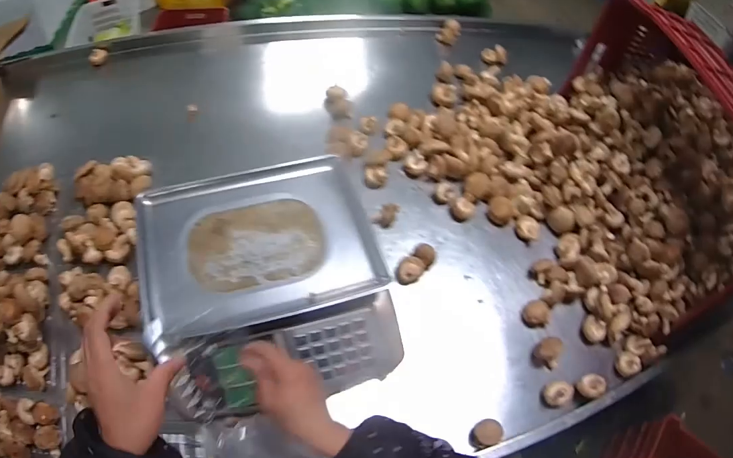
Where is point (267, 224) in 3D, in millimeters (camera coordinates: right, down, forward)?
(-149, -6, 613)

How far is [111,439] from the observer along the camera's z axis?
0.862ft

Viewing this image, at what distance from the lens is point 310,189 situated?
63.3cm

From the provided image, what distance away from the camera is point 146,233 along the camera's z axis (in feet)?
1.763

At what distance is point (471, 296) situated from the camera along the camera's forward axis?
696 mm

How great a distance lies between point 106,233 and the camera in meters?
0.620

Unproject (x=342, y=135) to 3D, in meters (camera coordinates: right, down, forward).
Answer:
(-0.049, -0.190, 0.822)

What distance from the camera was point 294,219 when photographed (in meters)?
0.617

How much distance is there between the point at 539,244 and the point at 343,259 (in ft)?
1.336

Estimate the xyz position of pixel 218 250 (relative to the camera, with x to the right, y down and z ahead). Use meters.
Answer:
(-0.210, 0.035, 0.563)

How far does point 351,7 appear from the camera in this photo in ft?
6.121

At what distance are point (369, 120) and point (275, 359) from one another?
0.602 m

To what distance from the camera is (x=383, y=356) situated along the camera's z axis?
1.924 ft

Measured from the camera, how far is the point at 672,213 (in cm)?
63.4
